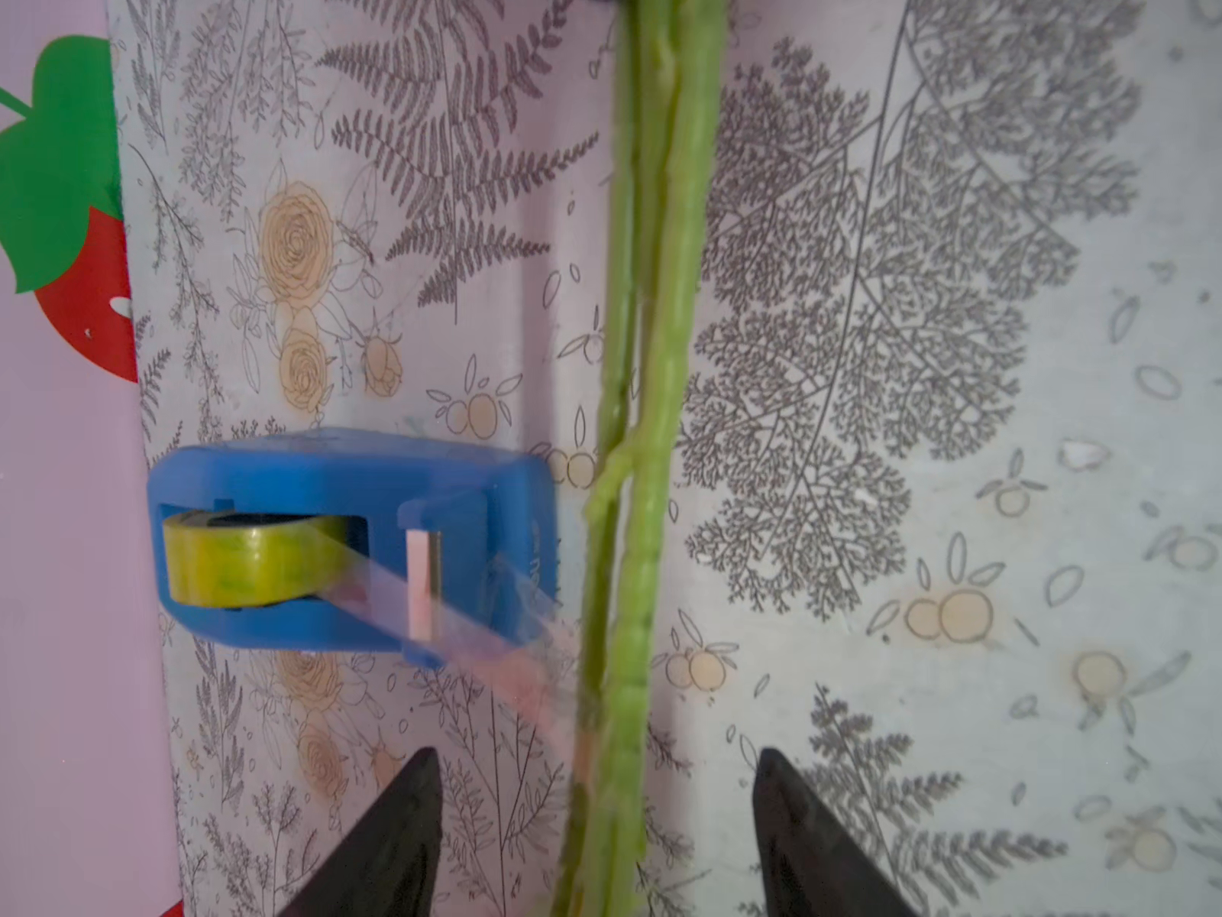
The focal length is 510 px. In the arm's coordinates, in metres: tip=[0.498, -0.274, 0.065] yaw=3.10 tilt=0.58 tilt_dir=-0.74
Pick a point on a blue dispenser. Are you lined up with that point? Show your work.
Blue dispenser: pixel (288, 479)
Where the gripper would land: (677, 668)
Gap right in the picture ≈ -0.084 m
Gap up in the picture ≈ 0.047 m
Picture right, in the arm's axes = (cos(yaw), sin(yaw)) = (cos(3.10), sin(3.10)) = (-0.999, 0.042)
Picture up, in the arm's axes = (-sin(yaw), cos(yaw)) = (-0.042, -0.999)
Move = gap right × picture right + gap up × picture up = -0.084 × (-0.999, 0.042) + 0.047 × (-0.042, -0.999) = (0.082, -0.050) m
Goal = tip + move = (0.498, -0.274) + (0.082, -0.050) = (0.580, -0.324) m
Distance to move = √(0.082² + (-0.050)²) = 0.096 m
Lined up (within 0.02 m)? 0.096 ≥ 0.02, so no
